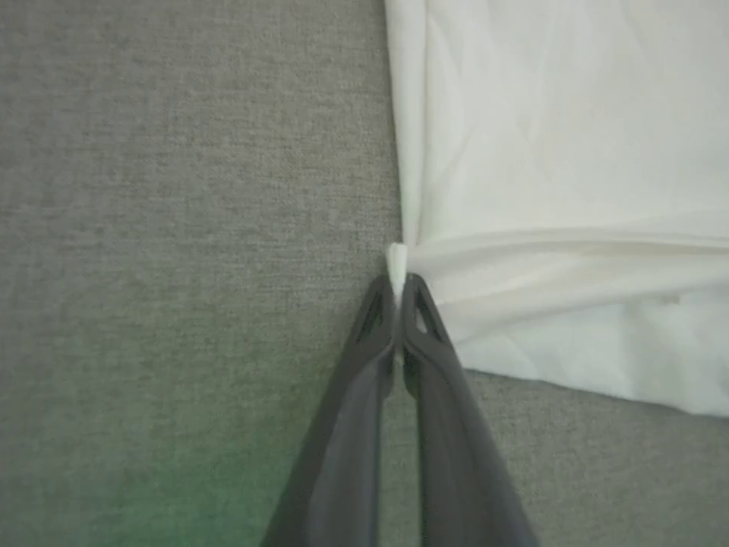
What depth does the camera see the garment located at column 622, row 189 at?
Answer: Approximately 14 cm
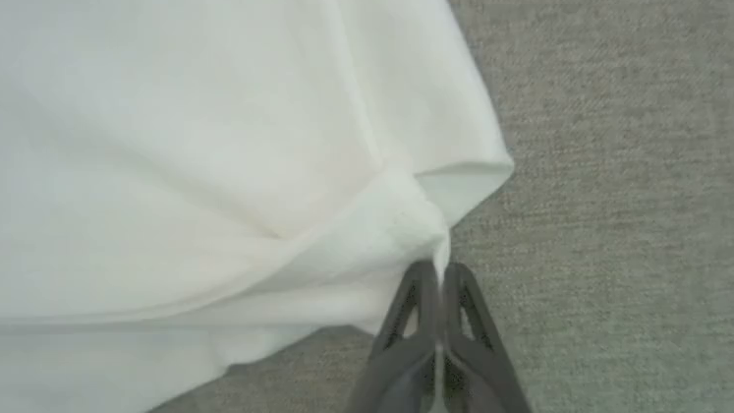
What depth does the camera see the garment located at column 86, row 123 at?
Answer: Approximately 13 cm
